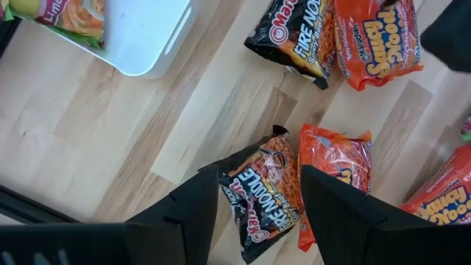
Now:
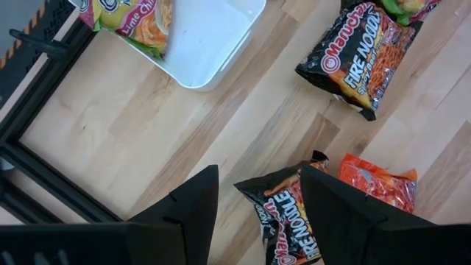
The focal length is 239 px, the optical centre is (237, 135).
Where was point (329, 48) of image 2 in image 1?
[275, 18]
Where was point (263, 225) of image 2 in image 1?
[233, 206]
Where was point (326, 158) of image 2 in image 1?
[286, 131]
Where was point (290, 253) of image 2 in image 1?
[262, 228]
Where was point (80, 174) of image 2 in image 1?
[29, 185]
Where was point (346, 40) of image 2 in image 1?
[292, 8]
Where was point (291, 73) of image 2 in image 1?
[242, 49]
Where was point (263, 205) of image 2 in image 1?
[229, 186]
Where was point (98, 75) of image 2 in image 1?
[30, 73]
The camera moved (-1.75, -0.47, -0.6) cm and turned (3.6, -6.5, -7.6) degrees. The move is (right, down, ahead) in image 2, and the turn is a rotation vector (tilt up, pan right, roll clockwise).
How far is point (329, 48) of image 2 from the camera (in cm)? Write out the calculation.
Match in image 1: (275, 18)
Lens distortion: small
Corrected for the turn = (275, 18) rotated by (-3.6, 6.5, 7.6) degrees = (316, 41)
Shift in x = 316 - 329 = -13 px
Pixels from centre = 316 - 237 = 79 px
Depth = (focal length · move right - pixels from centre · move ahead) / shift = (239 · (-1.75) - 79 · (-0.6)) / (-13) = (-418.25 - (-47.4)) / (-13) = -370.85 / (-13) = 28.5 cm
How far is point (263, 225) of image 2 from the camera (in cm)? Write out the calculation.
Match in image 1: (233, 206)
Lens distortion: small
Corrected for the turn = (233, 206) rotated by (-3.6, 6.5, 7.6) degrees = (250, 223)
Shift in x = 250 - 263 = -13 px
Pixels from centre = 250 - 237 = 13 px
Depth = (focal length · move right - pixels from centre · move ahead) / shift = (239 · (-1.75) - 13 · (-0.6)) / (-13) = (-418.25 - (-7.8)) / (-13) = -410.45 / (-13) = 31.6 cm
